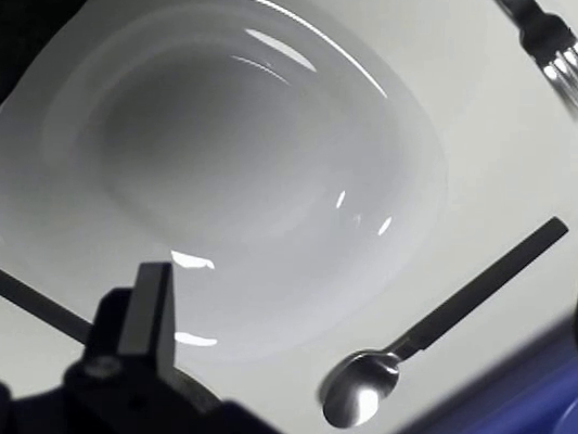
[request] Looking at this photo, what's the depth of pixel (2, 235)?
(A) 38 centimetres (B) 18 centimetres
[reply] A
[request] What's the depth to pixel (465, 216)?
(A) 43 centimetres (B) 14 centimetres (C) 24 centimetres
[reply] A
[request] From the camera, how far is pixel (34, 7)?
(A) 106 centimetres (B) 64 centimetres
[reply] A
[request] which is nearer, pixel (412, 329) or pixel (116, 163)
(A) pixel (116, 163) (B) pixel (412, 329)
[reply] A
[request] what's the gap in depth from pixel (277, 194) to pixel (457, 354)
(A) 13 centimetres (B) 24 centimetres (C) 7 centimetres
[reply] C
